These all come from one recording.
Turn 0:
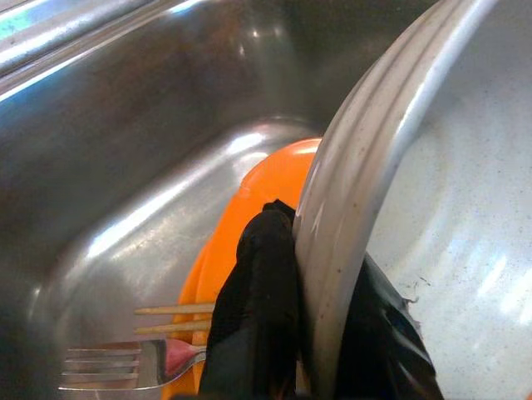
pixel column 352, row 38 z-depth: 25.7 centimetres
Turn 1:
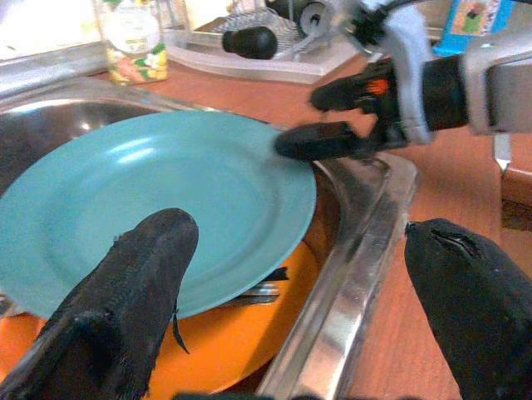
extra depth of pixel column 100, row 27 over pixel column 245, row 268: 20.5 centimetres
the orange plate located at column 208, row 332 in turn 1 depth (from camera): 22.1 centimetres
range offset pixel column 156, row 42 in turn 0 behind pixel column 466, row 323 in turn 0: 12.1 centimetres
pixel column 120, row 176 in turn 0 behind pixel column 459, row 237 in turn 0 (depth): 15.5 centimetres
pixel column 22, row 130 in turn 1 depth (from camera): 37.3 centimetres
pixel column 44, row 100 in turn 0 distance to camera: 24.7 centimetres
